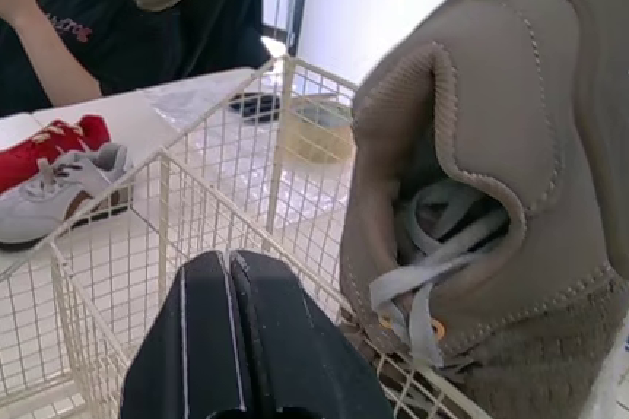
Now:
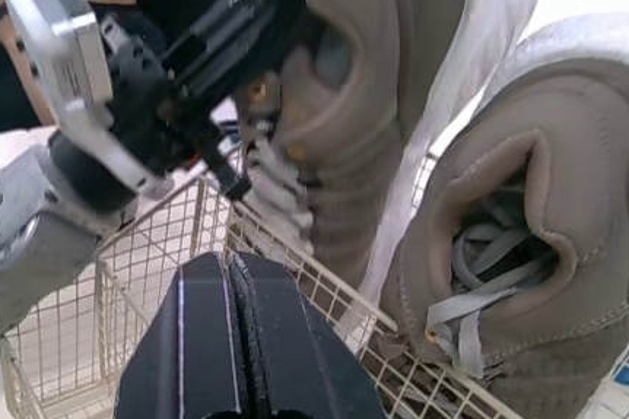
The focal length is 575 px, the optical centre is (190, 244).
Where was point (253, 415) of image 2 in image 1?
on the gripper
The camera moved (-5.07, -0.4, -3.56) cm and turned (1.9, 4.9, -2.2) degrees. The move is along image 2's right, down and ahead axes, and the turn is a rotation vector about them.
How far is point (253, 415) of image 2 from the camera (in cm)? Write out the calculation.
Same point in image 1: it moves with the camera, so can't triangulate
Estimated depth ≈ 6.4 cm
